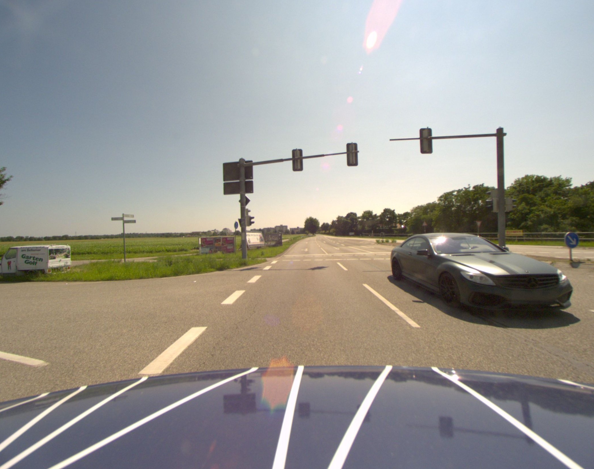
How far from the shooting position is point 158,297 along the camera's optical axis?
768 cm

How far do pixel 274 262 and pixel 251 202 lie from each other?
4145 mm

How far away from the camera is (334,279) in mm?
9129

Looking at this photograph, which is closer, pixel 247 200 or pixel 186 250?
pixel 247 200

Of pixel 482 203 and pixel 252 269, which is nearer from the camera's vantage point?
pixel 252 269

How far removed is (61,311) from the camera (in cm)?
646

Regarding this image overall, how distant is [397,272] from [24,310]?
33.2 ft

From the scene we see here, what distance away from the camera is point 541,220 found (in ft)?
168

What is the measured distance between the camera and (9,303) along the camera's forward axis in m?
7.56

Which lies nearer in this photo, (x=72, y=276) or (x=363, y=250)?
(x=72, y=276)

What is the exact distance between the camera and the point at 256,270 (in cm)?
1262

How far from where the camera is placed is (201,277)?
1129cm

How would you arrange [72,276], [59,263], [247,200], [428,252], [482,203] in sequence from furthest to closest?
1. [482,203]
2. [247,200]
3. [59,263]
4. [72,276]
5. [428,252]

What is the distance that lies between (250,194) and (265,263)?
4.46 metres

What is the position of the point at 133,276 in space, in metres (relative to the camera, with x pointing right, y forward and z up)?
(-6.83, 11.00, -1.78)

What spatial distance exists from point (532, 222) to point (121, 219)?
6749cm

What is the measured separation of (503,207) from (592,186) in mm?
69824

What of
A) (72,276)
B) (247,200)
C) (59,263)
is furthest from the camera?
(247,200)

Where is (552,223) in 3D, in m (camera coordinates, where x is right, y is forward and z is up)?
(49.94, 49.98, 2.16)

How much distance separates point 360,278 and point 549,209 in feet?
211

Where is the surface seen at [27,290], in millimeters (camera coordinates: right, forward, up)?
(-9849, 9659, -2055)

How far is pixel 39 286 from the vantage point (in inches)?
409

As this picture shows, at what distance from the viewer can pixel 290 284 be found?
8781mm
